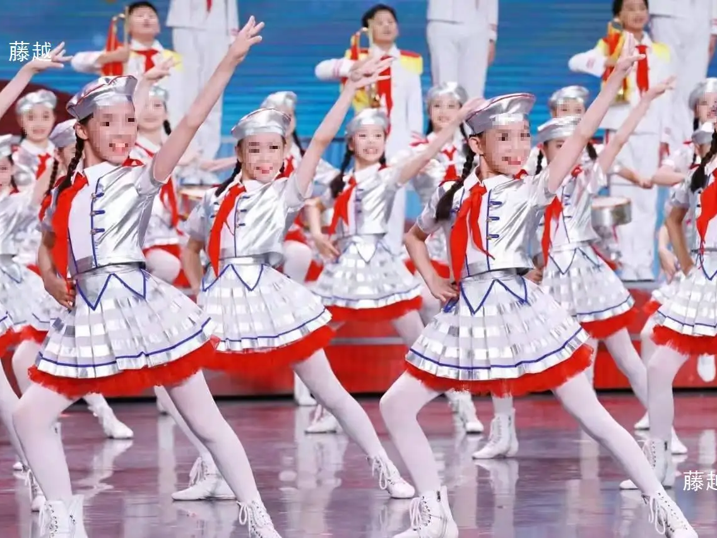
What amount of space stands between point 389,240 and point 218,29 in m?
1.90

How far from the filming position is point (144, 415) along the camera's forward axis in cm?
1675

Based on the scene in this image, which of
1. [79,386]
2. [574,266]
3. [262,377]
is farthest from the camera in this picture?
[262,377]

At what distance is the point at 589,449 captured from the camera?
13.3 metres

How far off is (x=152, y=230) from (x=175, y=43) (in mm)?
3641

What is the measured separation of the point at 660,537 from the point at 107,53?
8.26 metres

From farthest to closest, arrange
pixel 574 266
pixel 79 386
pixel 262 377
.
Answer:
pixel 262 377 → pixel 574 266 → pixel 79 386

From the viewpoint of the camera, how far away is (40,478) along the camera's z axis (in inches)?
335

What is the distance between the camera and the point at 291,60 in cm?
1924

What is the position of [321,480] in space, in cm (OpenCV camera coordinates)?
(-14, 82, 1173)

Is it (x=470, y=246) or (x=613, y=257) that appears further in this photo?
(x=613, y=257)

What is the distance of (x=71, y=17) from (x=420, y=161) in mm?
6128

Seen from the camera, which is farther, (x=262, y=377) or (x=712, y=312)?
(x=262, y=377)

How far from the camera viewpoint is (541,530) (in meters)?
9.58

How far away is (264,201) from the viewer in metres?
11.1

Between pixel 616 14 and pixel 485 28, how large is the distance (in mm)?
887

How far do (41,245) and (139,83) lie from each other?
1.82m

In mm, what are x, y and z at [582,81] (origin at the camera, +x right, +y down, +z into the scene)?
(1440, -1208, 19496)

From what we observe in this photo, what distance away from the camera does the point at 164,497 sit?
11057 millimetres

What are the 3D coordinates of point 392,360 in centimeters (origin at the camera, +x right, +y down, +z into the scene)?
(20, 54, 1778)

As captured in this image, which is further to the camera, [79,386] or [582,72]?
[582,72]

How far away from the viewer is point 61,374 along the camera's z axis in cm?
849

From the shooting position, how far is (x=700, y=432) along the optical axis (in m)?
14.4
